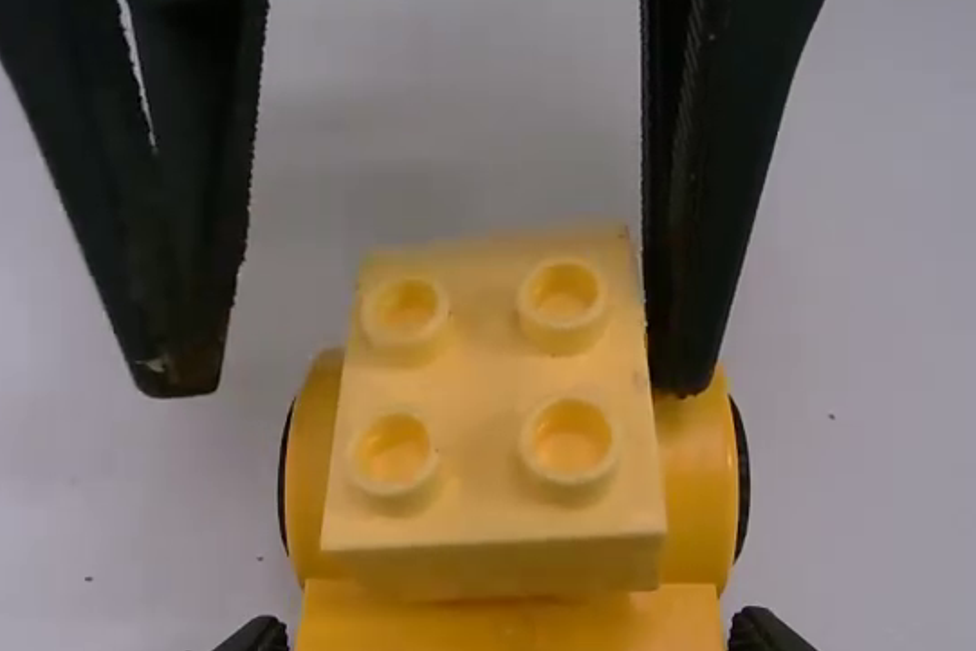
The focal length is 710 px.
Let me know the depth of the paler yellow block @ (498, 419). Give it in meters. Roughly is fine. Approx. 0.07 meters
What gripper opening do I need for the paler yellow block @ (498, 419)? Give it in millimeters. Approx. 32 millimeters
